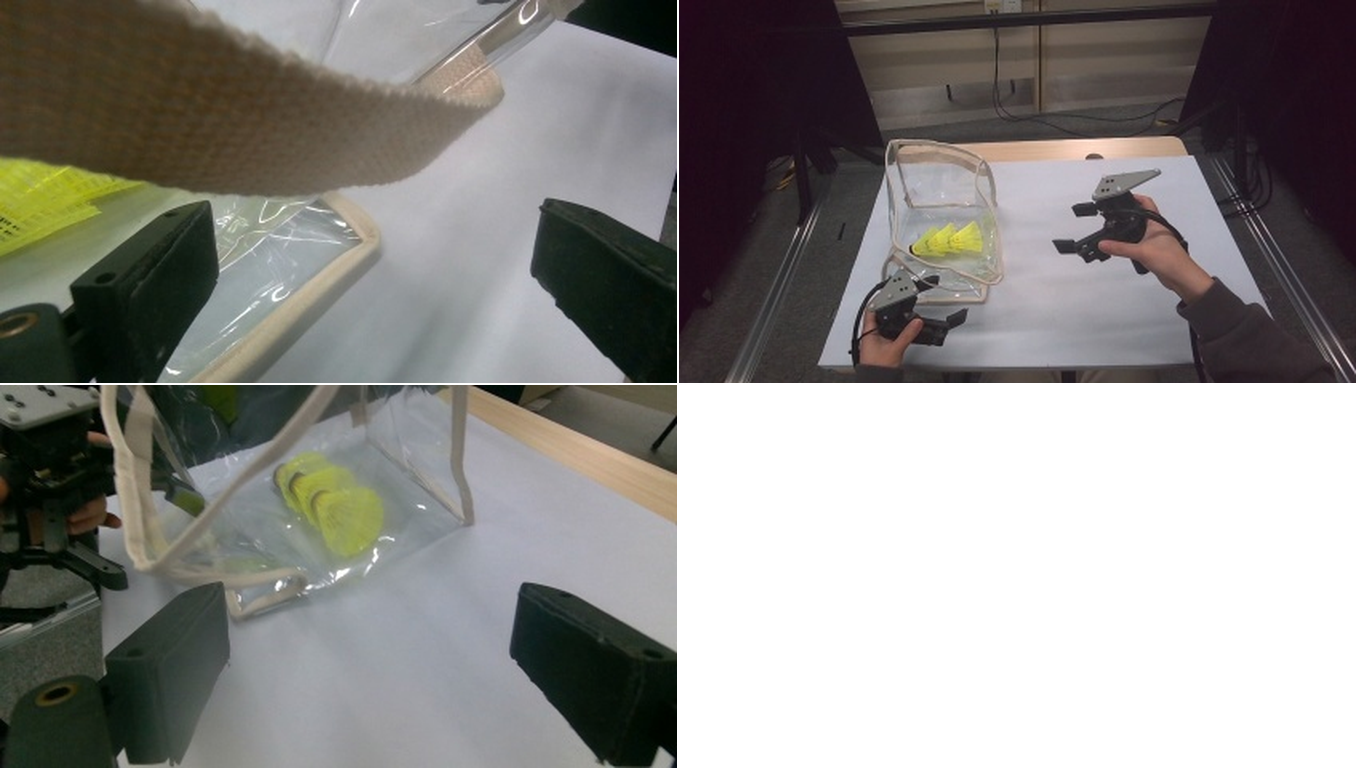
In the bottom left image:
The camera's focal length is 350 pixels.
Operator: For a 2.9 centimetres opening, is the shuttlecocks seen at [335, 505] narrow enough? Yes or no?
Robot: No.
Operator: What's nearer the camera in this picture, the bag seen at [415, 473] or the shuttlecocks seen at [335, 505]?
Robot: The shuttlecocks.
